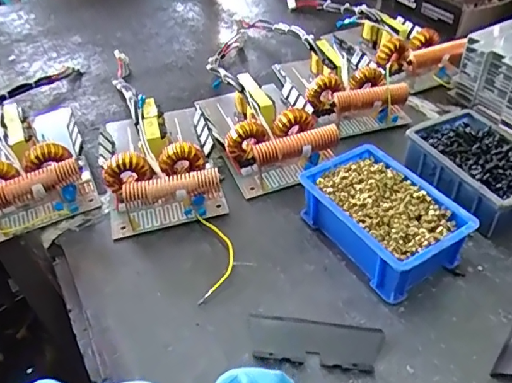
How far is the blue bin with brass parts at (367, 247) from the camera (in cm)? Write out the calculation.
Endpoints: (341, 153), (453, 267)
True span ≈ 15.7 cm
Span in the image = √((453 − 341)² + (267 − 153)²) = 160 px
Focal length ≈ 470 px
Distance = focal length × true span / span in the image = 470 × 15.7 / 160 = 46.1 cm
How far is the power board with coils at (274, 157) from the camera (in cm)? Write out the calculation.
Endpoints: (237, 74), (297, 184)
True span ≈ 15.7 cm
Span in the image = √((297 − 237)² + (184 − 74)²) = 125 px
Distance = focal length × true span / span in the image = 470 × 15.7 / 125 = 59.0 cm
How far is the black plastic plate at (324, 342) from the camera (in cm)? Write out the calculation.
Endpoints: (250, 333), (380, 350)
True span ≈ 10.9 cm
Span in the image = √((380 − 250)² + (350 − 333)²) = 131 px
Distance = focal length × true span / span in the image = 470 × 10.9 / 131 = 39.1 cm
